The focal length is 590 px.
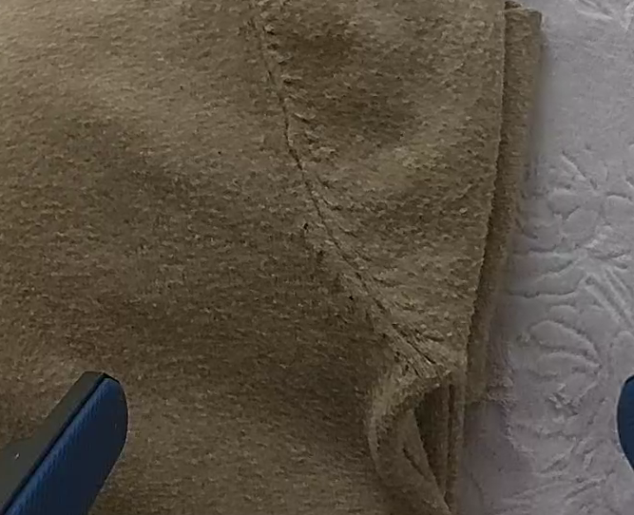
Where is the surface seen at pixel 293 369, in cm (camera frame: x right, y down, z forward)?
(-0.7, 3.3, 17.3)

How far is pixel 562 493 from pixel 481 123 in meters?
0.13

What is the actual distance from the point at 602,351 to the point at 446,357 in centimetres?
7.3

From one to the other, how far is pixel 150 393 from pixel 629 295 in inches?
6.55

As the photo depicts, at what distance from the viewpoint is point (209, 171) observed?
0.18 meters

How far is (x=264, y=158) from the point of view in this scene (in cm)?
17.6

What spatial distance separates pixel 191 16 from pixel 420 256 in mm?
110

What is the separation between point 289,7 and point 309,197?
2.48 inches

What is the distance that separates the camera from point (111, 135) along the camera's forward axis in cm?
18.1

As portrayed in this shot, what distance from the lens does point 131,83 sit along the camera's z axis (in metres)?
0.18

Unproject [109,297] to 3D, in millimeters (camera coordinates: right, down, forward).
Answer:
(-66, 13, 179)

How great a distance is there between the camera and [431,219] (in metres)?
0.17

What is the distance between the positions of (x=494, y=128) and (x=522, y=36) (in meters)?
0.04

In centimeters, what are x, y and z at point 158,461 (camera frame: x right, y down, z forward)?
(-5.2, 6.6, 17.6)

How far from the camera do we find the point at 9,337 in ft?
0.59

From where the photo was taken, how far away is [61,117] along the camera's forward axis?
0.18 meters

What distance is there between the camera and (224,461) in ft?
0.58

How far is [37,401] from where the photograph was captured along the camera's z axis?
0.18 metres
